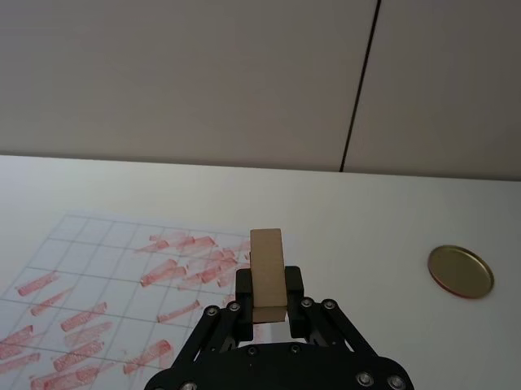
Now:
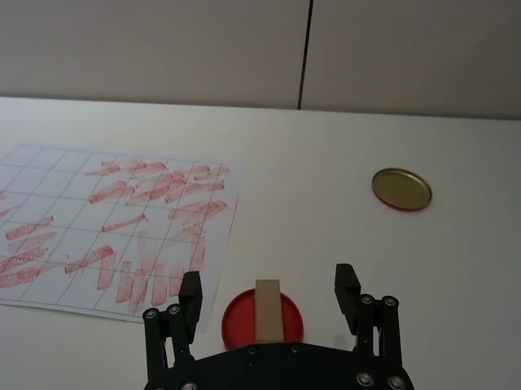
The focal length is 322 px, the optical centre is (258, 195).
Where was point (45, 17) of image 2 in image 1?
[94, 87]
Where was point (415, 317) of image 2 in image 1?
out of view
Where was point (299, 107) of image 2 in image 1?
[341, 169]
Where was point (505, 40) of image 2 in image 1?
out of view
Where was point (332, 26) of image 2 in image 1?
[383, 96]
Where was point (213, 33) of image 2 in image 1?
[261, 101]
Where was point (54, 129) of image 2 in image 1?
[99, 196]
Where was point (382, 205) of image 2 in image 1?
[441, 290]
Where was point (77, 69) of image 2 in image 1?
[121, 132]
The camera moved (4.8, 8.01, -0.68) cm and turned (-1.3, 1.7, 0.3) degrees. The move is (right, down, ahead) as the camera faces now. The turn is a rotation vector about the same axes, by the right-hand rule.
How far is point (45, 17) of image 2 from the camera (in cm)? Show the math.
Same point in image 1: (94, 87)
Lens distortion: small
Without the rotation = (94, 87) rotated by (1.3, -1.7, -0.3) degrees = (80, 78)
Shift in y = 78 − 17 = 61 px
Pixels from centre = 78 − 195 = -117 px
Depth = (focal length × move down − pixels from centre × move ahead) ÷ shift = (322 × 8.01 − (-117) × (-0.68)) ÷ 61 = (2579.22 − 79.56) ÷ 61 = 2499.66 ÷ 61 = 41.0 cm
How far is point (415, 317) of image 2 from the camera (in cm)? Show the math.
Same point in image 1: out of view, so can't triangulate
Estimated depth ≈ 26.6 cm
